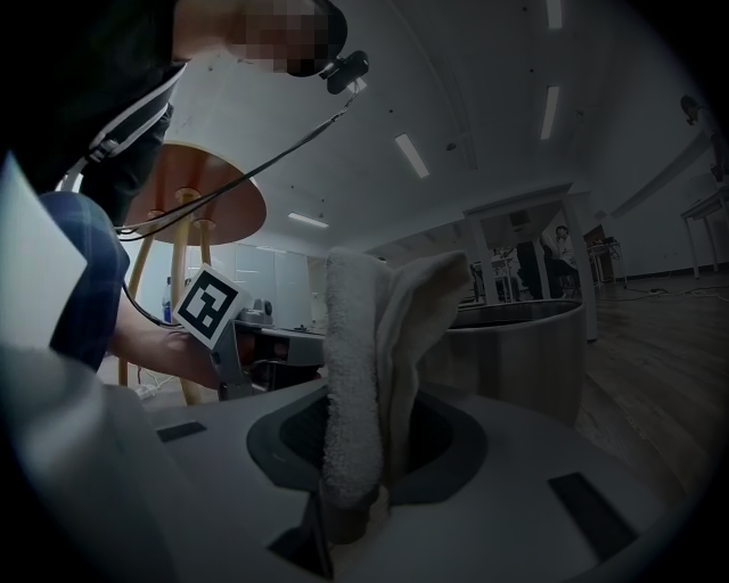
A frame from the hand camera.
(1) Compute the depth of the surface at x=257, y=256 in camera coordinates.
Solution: around 433 cm
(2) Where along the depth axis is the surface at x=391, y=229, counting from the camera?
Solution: around 493 cm
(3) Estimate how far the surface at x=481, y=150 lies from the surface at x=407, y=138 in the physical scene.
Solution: around 229 cm
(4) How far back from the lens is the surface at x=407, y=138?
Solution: around 211 cm
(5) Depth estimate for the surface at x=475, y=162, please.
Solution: around 314 cm
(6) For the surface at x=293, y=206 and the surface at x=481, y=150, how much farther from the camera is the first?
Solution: around 184 cm
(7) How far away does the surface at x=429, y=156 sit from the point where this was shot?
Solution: around 328 cm
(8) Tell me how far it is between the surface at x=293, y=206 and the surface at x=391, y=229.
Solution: around 306 cm
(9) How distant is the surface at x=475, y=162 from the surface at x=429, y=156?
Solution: around 115 cm
